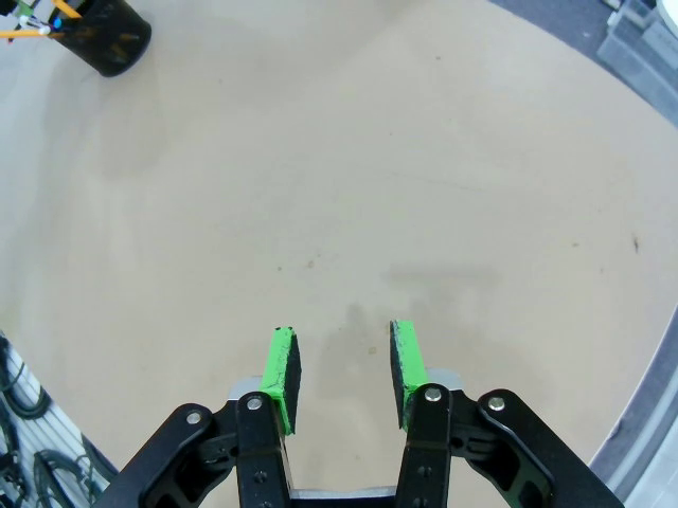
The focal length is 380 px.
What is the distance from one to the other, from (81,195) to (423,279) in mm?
348

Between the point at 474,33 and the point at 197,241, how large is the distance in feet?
1.014

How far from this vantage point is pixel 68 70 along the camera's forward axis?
0.356 meters

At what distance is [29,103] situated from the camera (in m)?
0.365

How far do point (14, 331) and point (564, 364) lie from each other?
58.3cm

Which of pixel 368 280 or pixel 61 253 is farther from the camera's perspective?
pixel 61 253

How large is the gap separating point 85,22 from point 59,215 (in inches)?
8.09

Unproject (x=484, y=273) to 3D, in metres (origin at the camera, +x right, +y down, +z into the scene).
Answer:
(0.110, 0.009, 0.278)

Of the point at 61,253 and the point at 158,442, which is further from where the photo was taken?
the point at 61,253

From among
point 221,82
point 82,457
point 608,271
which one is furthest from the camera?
point 82,457

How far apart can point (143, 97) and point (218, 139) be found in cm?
11.2

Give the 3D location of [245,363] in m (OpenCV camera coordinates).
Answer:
(-0.077, 0.083, 0.299)

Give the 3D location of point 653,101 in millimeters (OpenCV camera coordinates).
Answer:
(1129, -579, 957)

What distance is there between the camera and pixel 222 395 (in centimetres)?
29.9

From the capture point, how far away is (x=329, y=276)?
0.294 metres

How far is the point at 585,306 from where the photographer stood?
0.265m

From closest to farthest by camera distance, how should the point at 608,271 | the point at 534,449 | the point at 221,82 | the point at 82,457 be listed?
1. the point at 534,449
2. the point at 608,271
3. the point at 221,82
4. the point at 82,457

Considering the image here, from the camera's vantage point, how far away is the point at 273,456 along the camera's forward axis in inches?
3.20

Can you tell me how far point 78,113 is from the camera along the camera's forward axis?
1.133 feet

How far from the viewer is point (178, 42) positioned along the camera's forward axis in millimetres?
332

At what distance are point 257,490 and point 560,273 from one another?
0.916 ft

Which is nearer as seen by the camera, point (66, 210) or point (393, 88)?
point (393, 88)

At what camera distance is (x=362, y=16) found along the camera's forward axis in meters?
0.306
